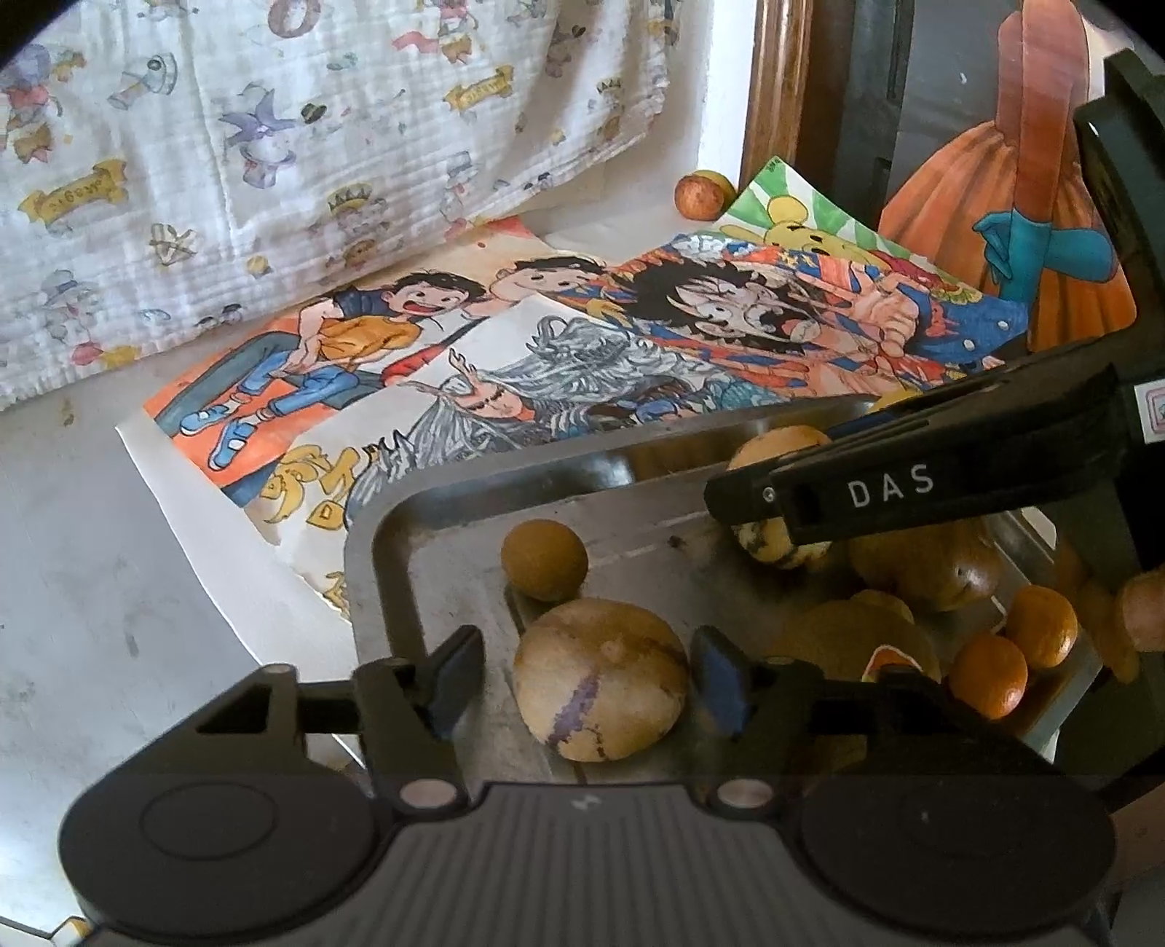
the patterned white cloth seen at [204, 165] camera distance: 21.6 cm
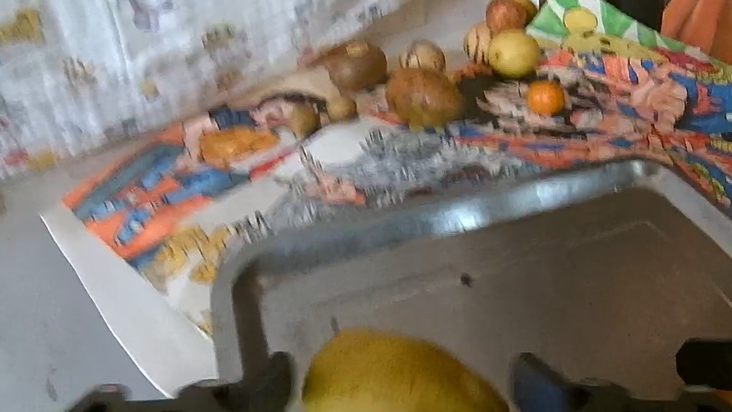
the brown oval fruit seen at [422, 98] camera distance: 36.9 cm
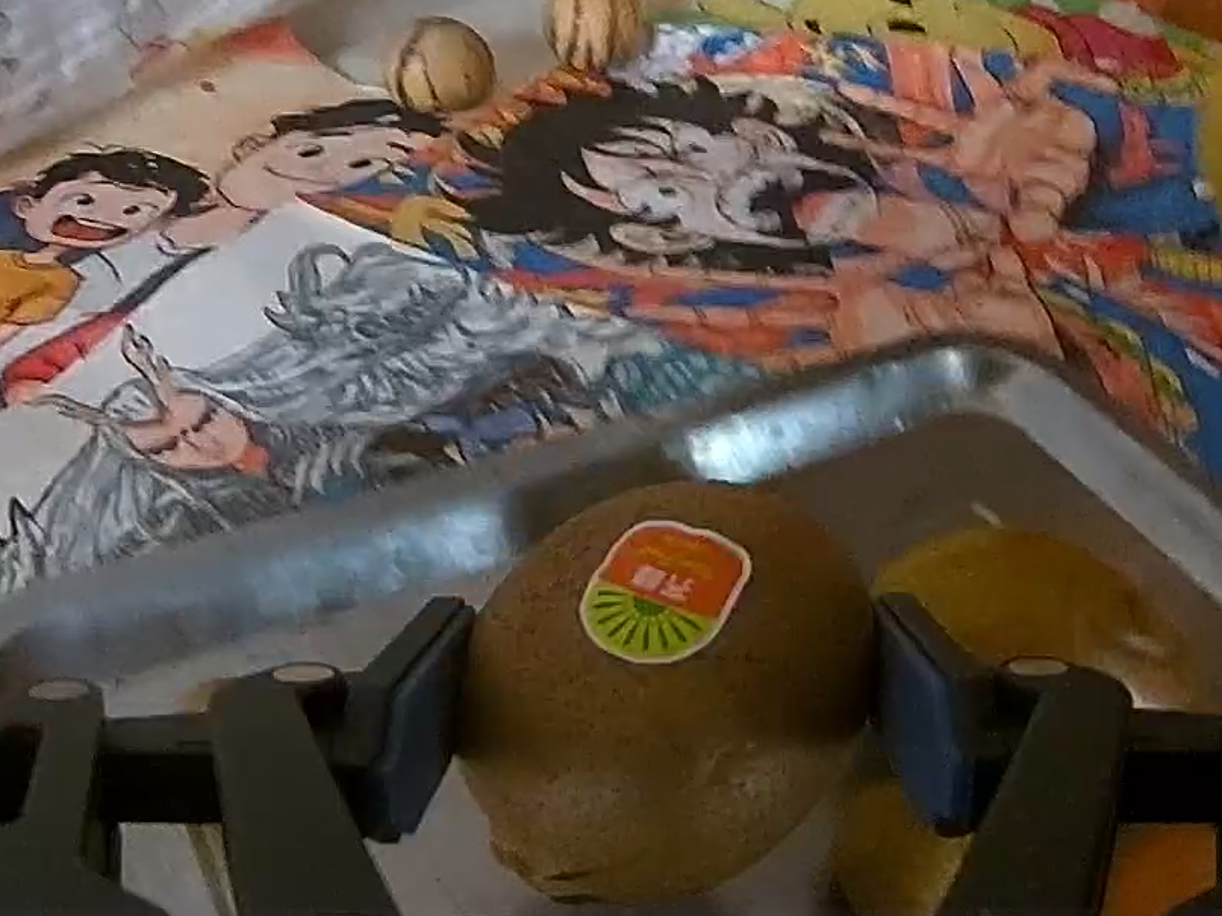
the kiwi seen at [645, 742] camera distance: 12.1 cm
